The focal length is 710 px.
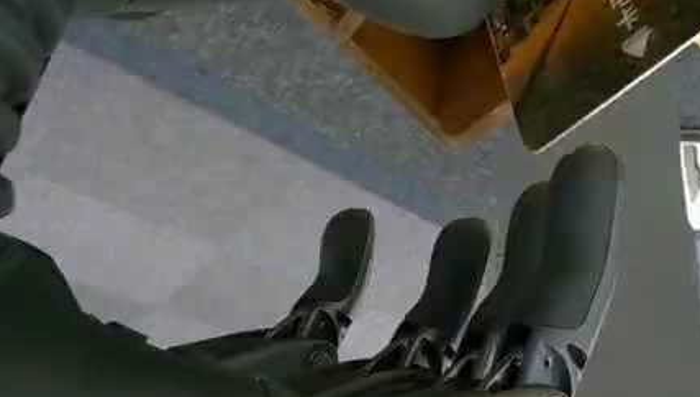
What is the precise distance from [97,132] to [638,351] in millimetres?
1251

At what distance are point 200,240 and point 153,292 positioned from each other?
1.191 ft

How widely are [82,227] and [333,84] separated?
85.2cm

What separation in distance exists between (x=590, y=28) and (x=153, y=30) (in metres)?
1.327

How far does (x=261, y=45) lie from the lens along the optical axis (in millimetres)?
1345

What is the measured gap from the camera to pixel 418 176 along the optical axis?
62.91 inches

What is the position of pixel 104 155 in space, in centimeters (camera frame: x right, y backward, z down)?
(-52.8, -165.8, -9.2)

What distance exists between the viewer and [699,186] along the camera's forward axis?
1.420 m

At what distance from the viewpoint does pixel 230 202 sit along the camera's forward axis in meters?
1.758

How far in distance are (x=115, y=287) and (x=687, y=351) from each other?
1.778 metres

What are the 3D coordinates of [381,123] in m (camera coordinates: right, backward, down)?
(0.069, -1.474, -0.151)

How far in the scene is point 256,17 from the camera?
4.233 feet

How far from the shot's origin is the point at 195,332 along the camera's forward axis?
235.5cm

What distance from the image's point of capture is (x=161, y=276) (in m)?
2.074

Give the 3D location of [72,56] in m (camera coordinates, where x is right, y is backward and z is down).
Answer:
(-0.507, -1.429, -0.262)

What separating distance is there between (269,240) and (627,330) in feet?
4.166

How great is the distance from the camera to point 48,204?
1825mm

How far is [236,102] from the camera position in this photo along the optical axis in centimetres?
147.8
